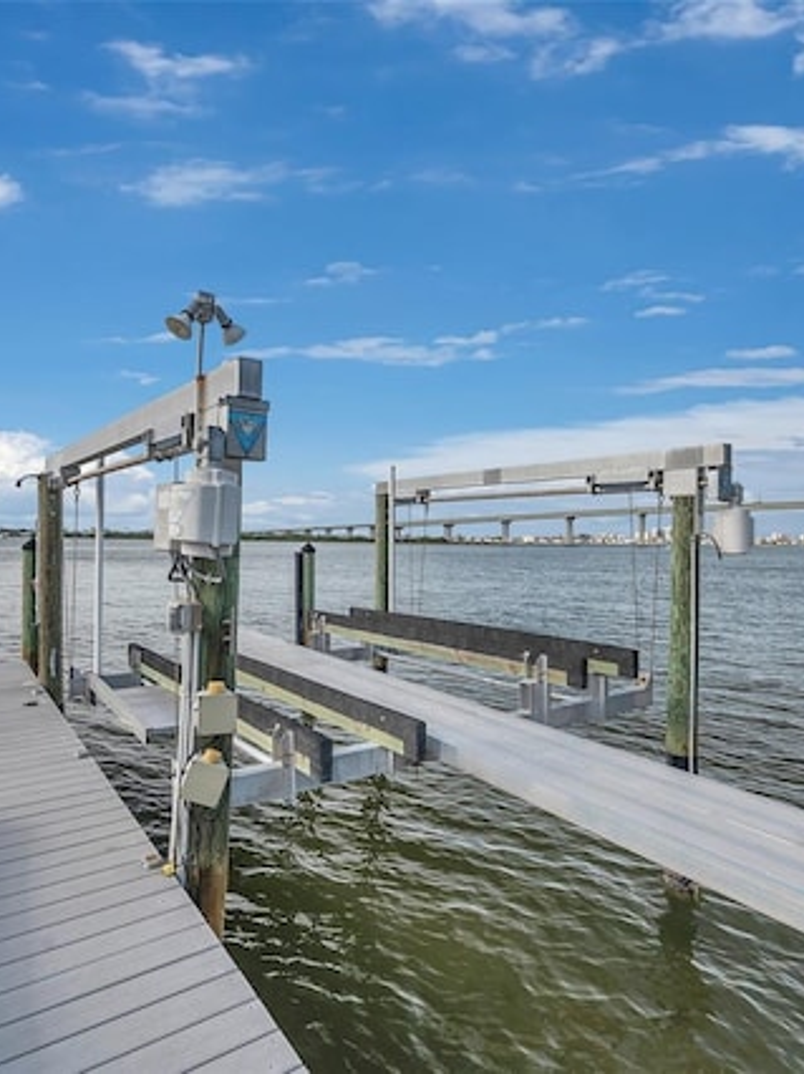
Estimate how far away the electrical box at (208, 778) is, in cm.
392.4
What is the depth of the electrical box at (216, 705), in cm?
395.1
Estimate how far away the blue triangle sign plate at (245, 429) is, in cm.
417.2
